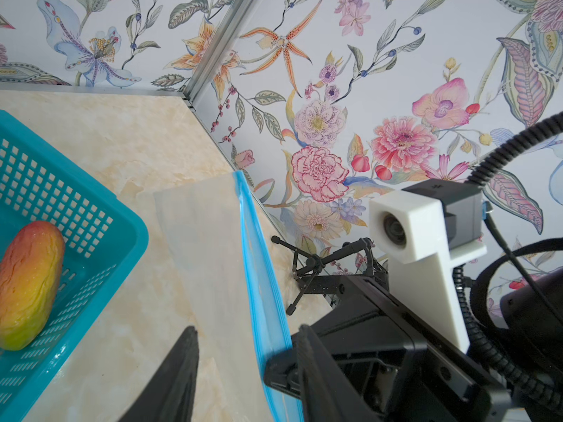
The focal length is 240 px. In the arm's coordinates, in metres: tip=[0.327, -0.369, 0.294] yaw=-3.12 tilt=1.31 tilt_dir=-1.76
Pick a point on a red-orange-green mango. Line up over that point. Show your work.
Red-orange-green mango: pixel (24, 284)
Going straight down, the gripper lands at: (88, 407)
Gap right in the picture ≈ -0.102 m
Gap up in the picture ≈ 0.077 m
Picture right, in the arm's axes = (cos(yaw), sin(yaw)) = (cos(-3.12), sin(-3.12)) = (-1.000, -0.022)
Picture up, in the arm's axes = (-sin(yaw), cos(yaw)) = (0.022, -1.000)
Move = gap right · picture right + gap up · picture up = -0.102 · (-1.000, -0.022) + 0.077 · (0.022, -1.000) = (0.104, -0.075) m
Target = tip + move = (0.327, -0.369) + (0.104, -0.075) = (0.431, -0.444) m
Distance to move = √(0.104² + (-0.075)²) = 0.128 m
Lined up already (within 0.02 m)? 0.128 ≥ 0.02, so no
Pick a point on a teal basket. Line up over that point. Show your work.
Teal basket: pixel (134, 227)
Going straight down, the gripper lands at: (88, 407)
Gap right in the picture ≈ -0.037 m (measured parallel to the ground, though from here the point appears right of the landing spot)
Gap up in the picture ≈ 0.142 m
Picture right, in the arm's axes = (cos(yaw), sin(yaw)) = (cos(-3.12), sin(-3.12)) = (-1.000, -0.022)
Picture up, in the arm's axes = (-sin(yaw), cos(yaw)) = (0.022, -1.000)
Move = gap right · picture right + gap up · picture up = -0.037 · (-1.000, -0.022) + 0.142 · (0.022, -1.000) = (0.040, -0.141) m
Target = tip + move = (0.327, -0.369) + (0.040, -0.141) = (0.367, -0.510) m
Distance to move = √(0.040² + (-0.141)²) = 0.147 m
Lined up already (within 0.02 m)? 0.147 ≥ 0.02, so no
